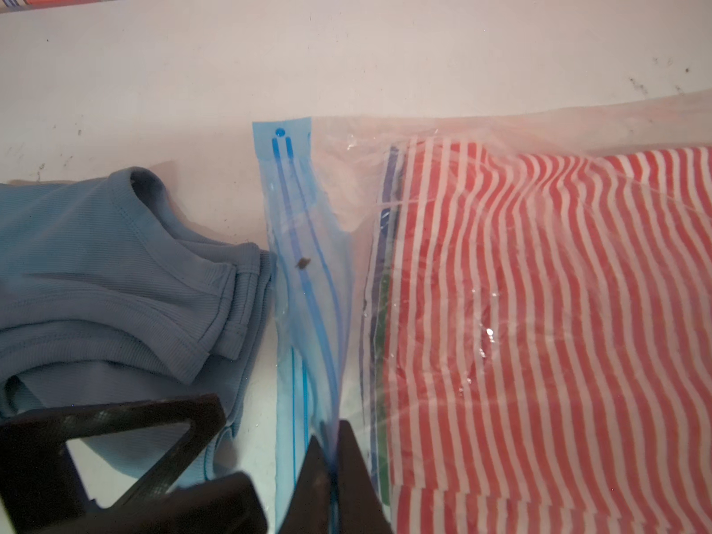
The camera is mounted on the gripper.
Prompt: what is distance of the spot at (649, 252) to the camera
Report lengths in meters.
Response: about 0.186 meters

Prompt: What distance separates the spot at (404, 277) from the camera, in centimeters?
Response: about 19.0 centimeters

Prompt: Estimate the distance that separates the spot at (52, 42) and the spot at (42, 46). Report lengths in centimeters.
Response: about 1.1 centimeters

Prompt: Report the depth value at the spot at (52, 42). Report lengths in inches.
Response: about 11.7 inches

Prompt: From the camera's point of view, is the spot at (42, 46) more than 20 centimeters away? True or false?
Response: true

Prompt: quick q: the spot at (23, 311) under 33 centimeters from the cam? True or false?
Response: true

